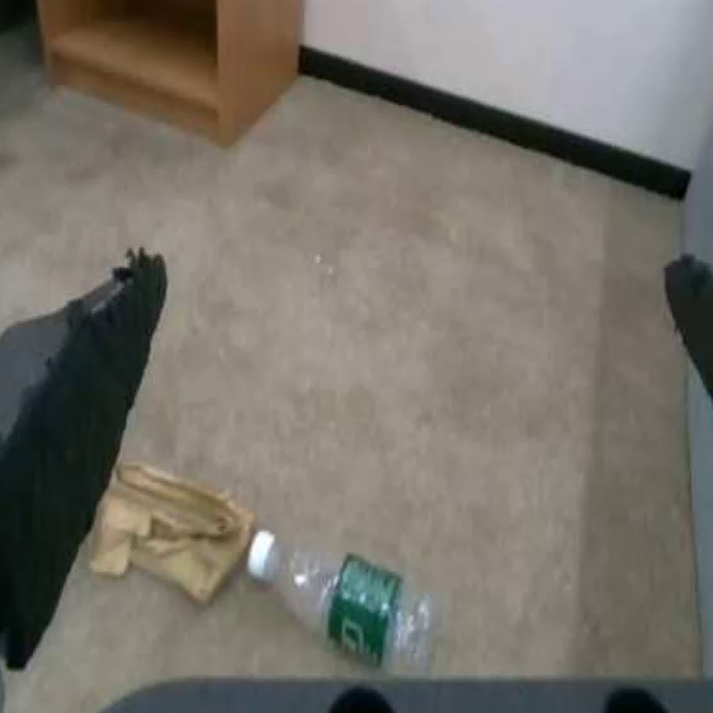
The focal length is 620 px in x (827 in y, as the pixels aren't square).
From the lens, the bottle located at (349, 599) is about 54.5 cm away.
